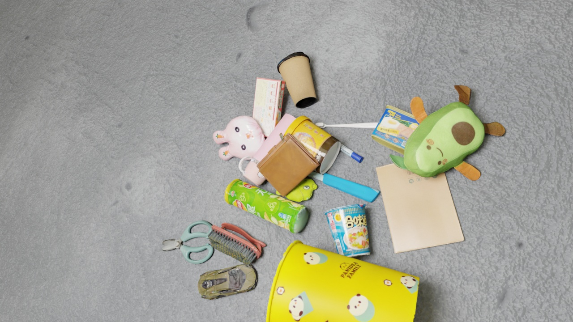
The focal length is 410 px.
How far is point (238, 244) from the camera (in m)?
1.005
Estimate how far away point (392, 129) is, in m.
0.938
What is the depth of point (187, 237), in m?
1.111
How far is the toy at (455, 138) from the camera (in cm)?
89.1
